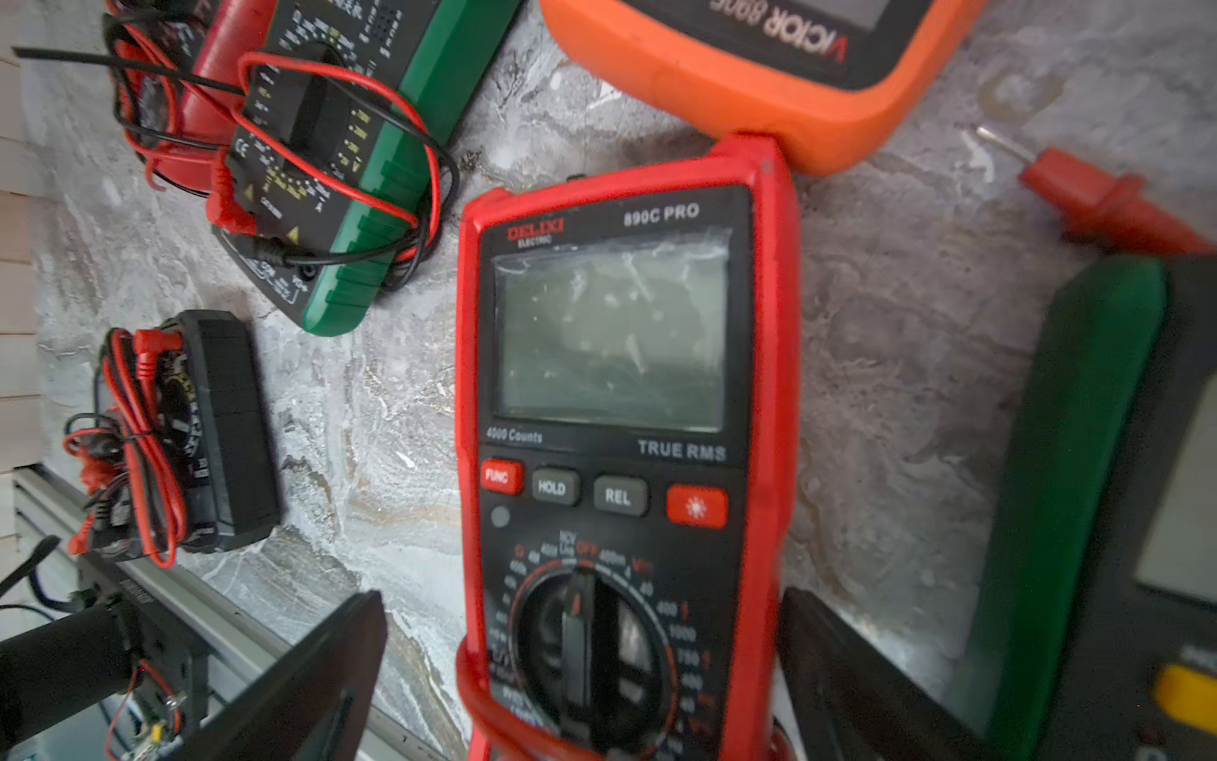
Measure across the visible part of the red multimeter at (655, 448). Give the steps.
Physical size ≈ 7.7 cm
Edges: (457, 448), (795, 448)
Size in the image = 795 - 457 = 338 px
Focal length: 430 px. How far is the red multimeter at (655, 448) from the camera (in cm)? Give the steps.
Depth = focal length * physical size / size in the image = 430 * 7.7 / 338 = 9.8 cm
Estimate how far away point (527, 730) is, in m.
0.100
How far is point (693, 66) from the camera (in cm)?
8.0
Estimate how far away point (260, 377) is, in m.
0.246
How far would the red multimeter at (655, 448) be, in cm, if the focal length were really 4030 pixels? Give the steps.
Depth = focal length * physical size / size in the image = 4030 * 7.7 / 338 = 91.8 cm
